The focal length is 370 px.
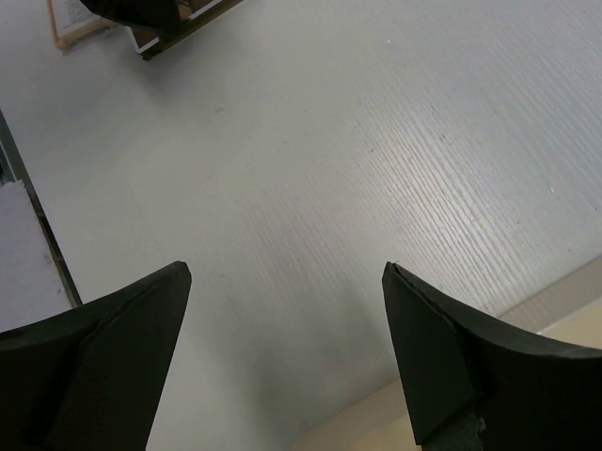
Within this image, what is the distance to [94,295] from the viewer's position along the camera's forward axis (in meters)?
0.335

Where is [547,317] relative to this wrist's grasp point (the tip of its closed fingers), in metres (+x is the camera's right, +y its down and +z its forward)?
(0.140, 0.030, 0.048)

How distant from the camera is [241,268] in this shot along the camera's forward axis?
0.996 feet

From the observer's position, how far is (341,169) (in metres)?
0.291

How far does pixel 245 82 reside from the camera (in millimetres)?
318

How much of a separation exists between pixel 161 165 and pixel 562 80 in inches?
12.73

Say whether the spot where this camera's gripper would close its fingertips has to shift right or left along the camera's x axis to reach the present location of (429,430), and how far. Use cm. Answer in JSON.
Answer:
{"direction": "right", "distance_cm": 4.1}

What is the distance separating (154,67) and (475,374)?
0.367 meters

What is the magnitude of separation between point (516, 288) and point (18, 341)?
0.276 m

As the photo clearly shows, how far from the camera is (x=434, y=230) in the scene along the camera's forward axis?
0.888 feet

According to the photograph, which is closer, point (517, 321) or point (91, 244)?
point (517, 321)

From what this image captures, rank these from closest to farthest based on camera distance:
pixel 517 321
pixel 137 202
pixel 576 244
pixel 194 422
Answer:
pixel 517 321 < pixel 576 244 < pixel 194 422 < pixel 137 202

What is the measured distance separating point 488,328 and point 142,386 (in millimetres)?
95

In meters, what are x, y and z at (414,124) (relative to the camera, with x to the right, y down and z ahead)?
(0.086, -0.082, 0.281)

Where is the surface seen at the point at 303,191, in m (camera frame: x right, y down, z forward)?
(0.002, -0.032, 0.297)

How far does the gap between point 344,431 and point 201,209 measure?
204mm

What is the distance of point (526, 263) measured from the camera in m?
0.254

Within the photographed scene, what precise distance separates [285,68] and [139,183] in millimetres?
166

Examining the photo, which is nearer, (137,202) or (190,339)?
(190,339)

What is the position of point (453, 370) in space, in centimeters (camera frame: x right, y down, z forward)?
(3.5, 3.2, 8.3)

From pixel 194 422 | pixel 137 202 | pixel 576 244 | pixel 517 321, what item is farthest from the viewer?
pixel 137 202

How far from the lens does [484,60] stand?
27.3 cm

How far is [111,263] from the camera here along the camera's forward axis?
13.13 inches

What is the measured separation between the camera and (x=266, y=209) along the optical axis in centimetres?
30.3

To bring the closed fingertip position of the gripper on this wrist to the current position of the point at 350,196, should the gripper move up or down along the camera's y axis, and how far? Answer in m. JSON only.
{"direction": "up", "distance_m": 0.043}

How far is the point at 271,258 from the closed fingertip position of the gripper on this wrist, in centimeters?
15.0
